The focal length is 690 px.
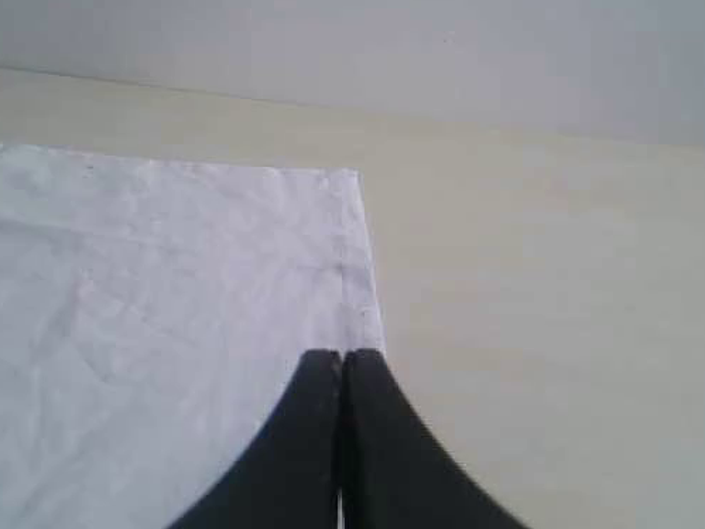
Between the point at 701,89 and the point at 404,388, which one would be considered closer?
the point at 404,388

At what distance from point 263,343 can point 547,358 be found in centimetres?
16.2

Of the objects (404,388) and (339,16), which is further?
(339,16)

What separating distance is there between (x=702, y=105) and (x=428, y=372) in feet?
1.425

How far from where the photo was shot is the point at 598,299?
461mm

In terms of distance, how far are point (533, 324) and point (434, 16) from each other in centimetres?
30.2

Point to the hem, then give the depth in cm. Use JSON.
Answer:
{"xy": [359, 258], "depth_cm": 46.2}

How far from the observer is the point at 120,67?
634 mm

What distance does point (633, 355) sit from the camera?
1.378 ft

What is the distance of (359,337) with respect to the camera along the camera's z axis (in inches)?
15.80

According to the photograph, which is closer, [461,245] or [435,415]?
[435,415]

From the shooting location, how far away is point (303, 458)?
0.084 meters

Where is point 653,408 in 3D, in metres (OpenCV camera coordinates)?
(0.162, 0.076, 0.388)

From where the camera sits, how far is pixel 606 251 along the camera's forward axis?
510 mm

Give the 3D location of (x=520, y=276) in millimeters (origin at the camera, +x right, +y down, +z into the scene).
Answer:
(112, 8, 470)

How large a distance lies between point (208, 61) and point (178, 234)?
0.240 metres

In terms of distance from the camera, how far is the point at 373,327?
410mm

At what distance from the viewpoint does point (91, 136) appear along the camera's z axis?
0.550 m
